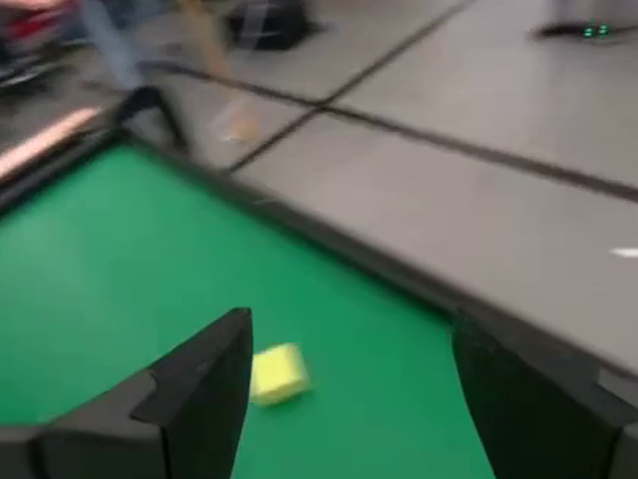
Estimate depth: point x=526, y=11. (in metres)
=> 2.44 meters
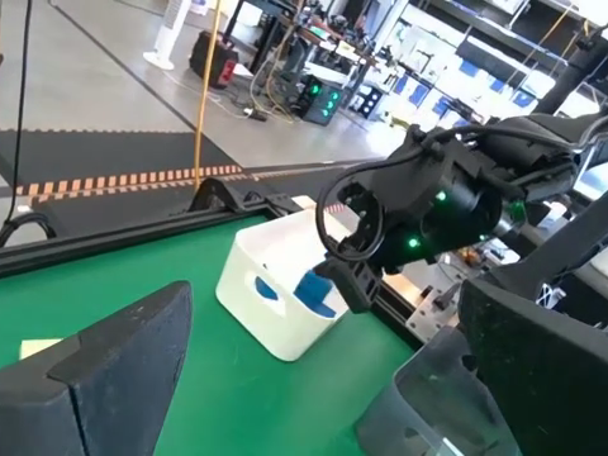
Estimate depth: point x=280, y=46. (in metres)
=> 3.93 meters
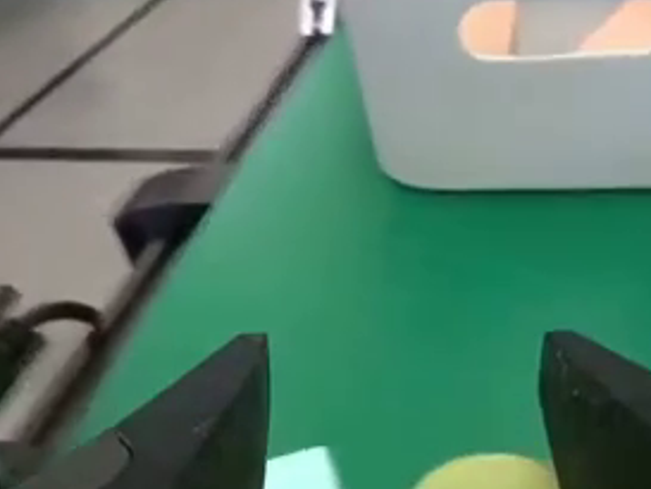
Estimate depth: point x=132, y=294. (in metres)
=> 0.26 meters
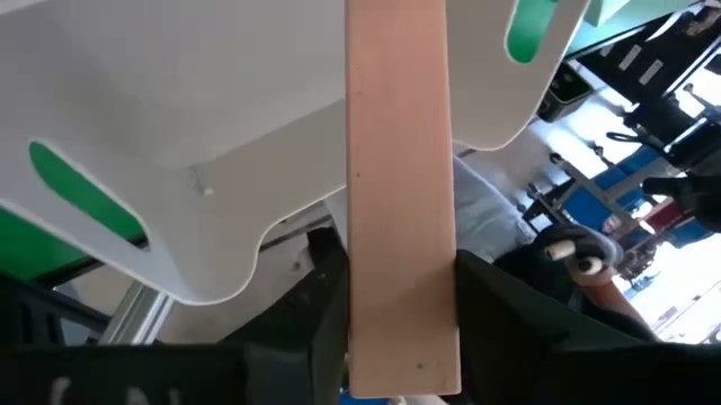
Estimate depth: point x=677, y=228. (in metres)
=> 3.05 meters
